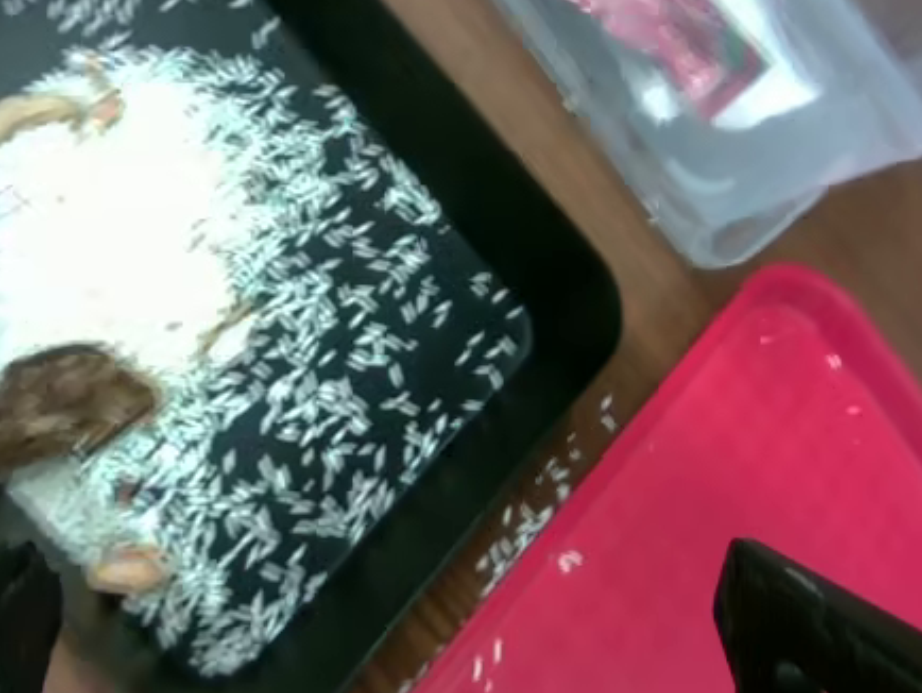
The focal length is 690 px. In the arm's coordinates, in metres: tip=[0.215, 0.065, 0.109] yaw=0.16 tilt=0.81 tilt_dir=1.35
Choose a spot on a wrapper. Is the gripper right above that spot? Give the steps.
Wrapper: at (640, 9)
Where the gripper would land: (231, 548)
Error right in the image: about 0.152 m
Error up in the image: about 0.221 m
Image right, in the arm's axes = (cos(yaw), sin(yaw)) = (cos(0.16), sin(0.16)) = (0.987, 0.159)
Image up, in the arm's axes = (-sin(yaw), cos(yaw)) = (-0.159, 0.987)
Move = error right * image right + error up * image up = 0.152 * (0.987, 0.159) + 0.221 * (-0.159, 0.987) = (0.115, 0.242) m
Target = tip + move = (0.215, 0.065) + (0.115, 0.242) = (0.330, 0.307) m
Length of the move = sqrt(0.115^2 + 0.242^2) = 0.268 m
Lined up (within 0.02 m)? 0.268 >= 0.02, so no
